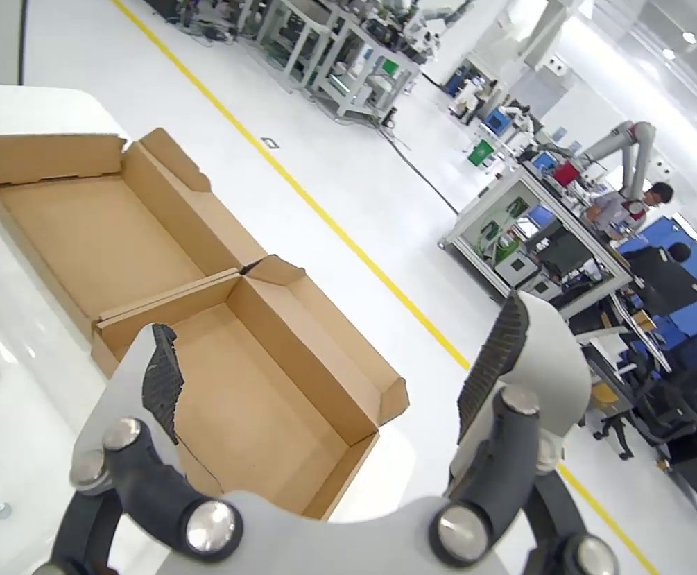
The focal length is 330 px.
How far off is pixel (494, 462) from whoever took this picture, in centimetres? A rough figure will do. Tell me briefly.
Pixel (494, 462) has a depth from the camera of 7 cm.
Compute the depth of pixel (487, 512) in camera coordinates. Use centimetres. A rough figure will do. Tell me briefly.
The z-distance from the camera to pixel (487, 512) is 6 cm.
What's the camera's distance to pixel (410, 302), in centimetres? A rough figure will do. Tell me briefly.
From the lens, pixel (410, 302) is about 223 cm away.
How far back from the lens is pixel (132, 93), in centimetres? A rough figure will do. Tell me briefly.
The distance between the lens and pixel (132, 93) is 190 cm.
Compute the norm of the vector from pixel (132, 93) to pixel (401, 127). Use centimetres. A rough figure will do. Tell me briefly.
A straight line from pixel (132, 93) to pixel (401, 127) would be 372 cm long.
